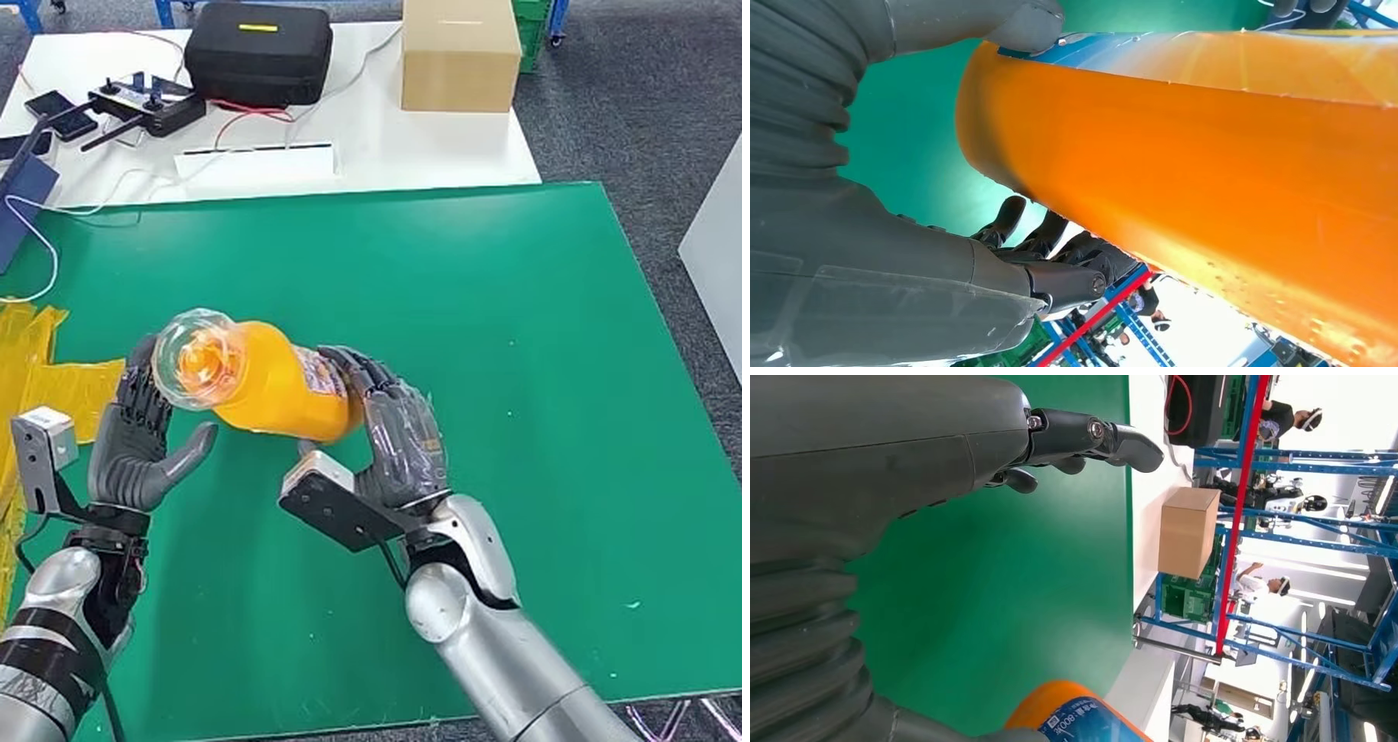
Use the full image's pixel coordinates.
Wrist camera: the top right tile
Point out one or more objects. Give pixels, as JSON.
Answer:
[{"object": "orange bottle", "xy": [1209, 153]}]

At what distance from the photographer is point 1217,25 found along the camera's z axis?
55.9 cm

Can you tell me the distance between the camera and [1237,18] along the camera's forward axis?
57.9 cm
